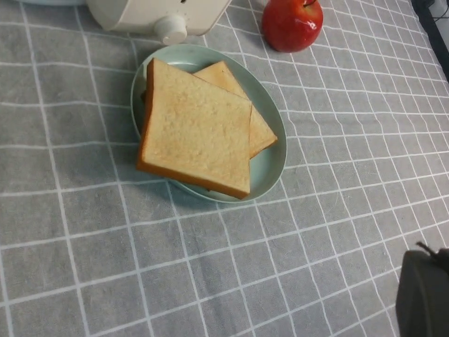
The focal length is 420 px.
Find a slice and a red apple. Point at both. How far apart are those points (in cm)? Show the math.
Slice: pixel (193, 150), depth ≈ 40.1 cm
Red apple: pixel (293, 17), depth ≈ 53.5 cm
Offset in the image plane ≈ 20.4 cm
Depth offset = 53.5 - 40.1 = 13.4 cm
Straight-line distance = √(offset in the image plane² + depth offset²) = √(20.4² + 13.4²) = 24.4 cm
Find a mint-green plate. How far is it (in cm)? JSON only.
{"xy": [189, 57], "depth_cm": 47.2}
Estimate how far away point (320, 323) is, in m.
0.48
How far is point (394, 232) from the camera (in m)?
0.65
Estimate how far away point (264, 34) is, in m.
0.60
